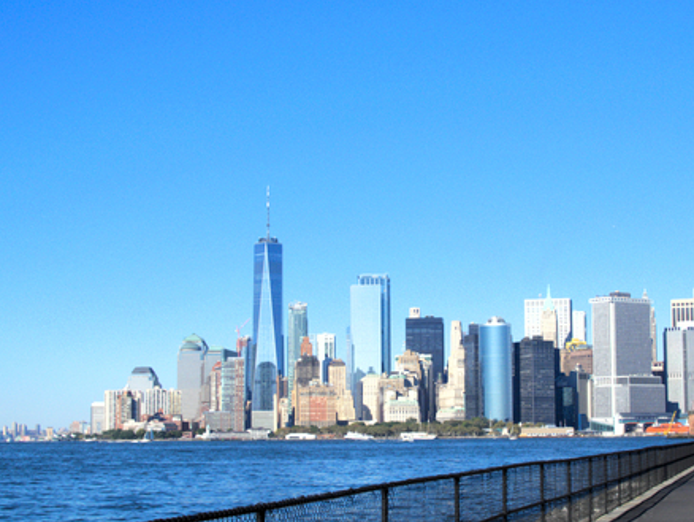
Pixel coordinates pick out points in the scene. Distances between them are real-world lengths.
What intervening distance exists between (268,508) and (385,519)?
2.29 meters

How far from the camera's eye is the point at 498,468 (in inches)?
503

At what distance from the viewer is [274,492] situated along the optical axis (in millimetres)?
52711

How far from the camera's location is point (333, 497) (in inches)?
326

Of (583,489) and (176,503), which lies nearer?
(583,489)

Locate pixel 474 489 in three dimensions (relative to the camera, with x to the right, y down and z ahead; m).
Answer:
(1.62, 2.90, 12.47)

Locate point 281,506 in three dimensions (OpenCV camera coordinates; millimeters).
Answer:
(-494, 1852, 7464)

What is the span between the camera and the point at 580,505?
18647mm

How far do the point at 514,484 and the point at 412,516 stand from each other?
3.74 m

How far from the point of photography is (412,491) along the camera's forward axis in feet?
34.7

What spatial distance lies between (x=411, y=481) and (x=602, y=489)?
1177 cm

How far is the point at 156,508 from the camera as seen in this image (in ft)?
143

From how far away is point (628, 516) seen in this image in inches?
772

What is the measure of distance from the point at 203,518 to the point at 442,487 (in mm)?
5001

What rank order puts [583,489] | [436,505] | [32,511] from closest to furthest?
[436,505]
[583,489]
[32,511]

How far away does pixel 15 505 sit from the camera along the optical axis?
4880 centimetres

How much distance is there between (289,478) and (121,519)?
32731 millimetres

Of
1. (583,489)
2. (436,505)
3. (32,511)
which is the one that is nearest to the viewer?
(436,505)

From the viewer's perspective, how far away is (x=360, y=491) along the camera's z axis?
869 centimetres

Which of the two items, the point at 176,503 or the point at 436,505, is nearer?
the point at 436,505

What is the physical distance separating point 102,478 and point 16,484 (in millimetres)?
9050

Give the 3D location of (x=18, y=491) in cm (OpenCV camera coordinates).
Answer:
(-2009, 1409, 6153)
